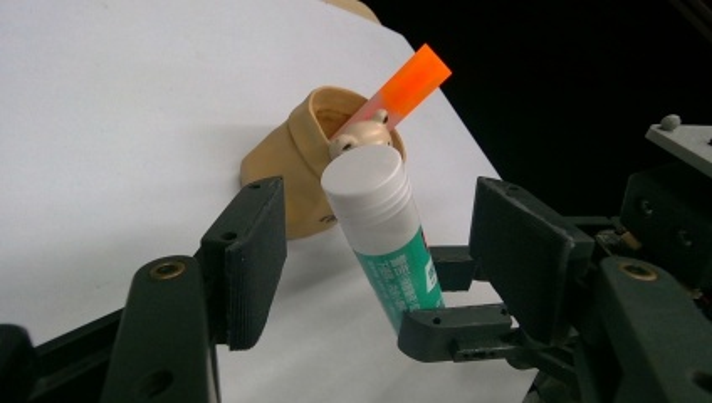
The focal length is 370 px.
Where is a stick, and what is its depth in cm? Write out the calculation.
Position in the image: (383, 252)
Endpoints: (352, 249), (418, 223)
Apparent size = sqrt((418 - 352)^2 + (249 - 223)^2) = 71 px
Physical size ≈ 2.4 cm
Distance = focal length * physical size / apparent size = 370 * 2.4 / 71 = 12.5 cm
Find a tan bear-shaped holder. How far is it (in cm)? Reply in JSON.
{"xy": [289, 158], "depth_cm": 20.5}
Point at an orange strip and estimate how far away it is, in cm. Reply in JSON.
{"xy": [410, 81], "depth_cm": 22.1}
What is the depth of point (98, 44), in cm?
22.9
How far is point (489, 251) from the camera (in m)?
0.096
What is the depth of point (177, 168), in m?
0.218
